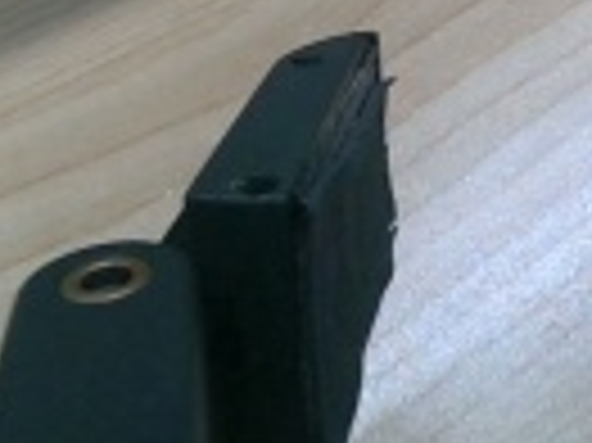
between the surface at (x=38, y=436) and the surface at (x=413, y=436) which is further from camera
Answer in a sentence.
Of the surface at (x=38, y=436) and the surface at (x=413, y=436), the one sitting further away is the surface at (x=413, y=436).

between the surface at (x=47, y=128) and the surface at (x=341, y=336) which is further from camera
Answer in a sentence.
Of the surface at (x=47, y=128) and the surface at (x=341, y=336), the one sitting further away is the surface at (x=47, y=128).

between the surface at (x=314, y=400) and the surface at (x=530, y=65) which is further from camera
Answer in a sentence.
Of the surface at (x=314, y=400) and the surface at (x=530, y=65), the one sitting further away is the surface at (x=530, y=65).

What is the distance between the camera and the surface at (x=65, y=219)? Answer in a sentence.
In this image, the depth of the surface at (x=65, y=219) is roughly 6.8 in.

